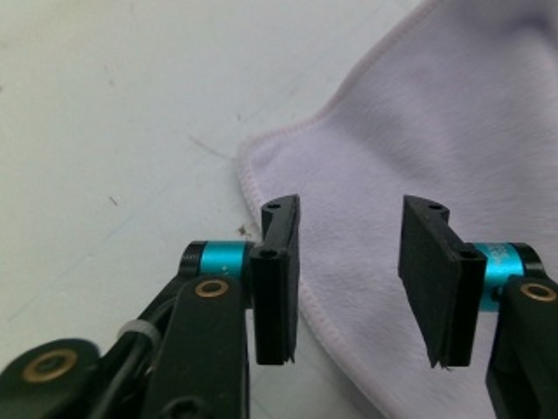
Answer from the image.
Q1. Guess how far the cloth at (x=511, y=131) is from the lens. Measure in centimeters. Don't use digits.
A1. fifteen centimetres

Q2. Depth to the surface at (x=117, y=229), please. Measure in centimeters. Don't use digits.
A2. sixteen centimetres

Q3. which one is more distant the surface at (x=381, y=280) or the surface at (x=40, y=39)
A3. the surface at (x=40, y=39)

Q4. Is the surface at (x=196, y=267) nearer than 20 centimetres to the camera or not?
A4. yep

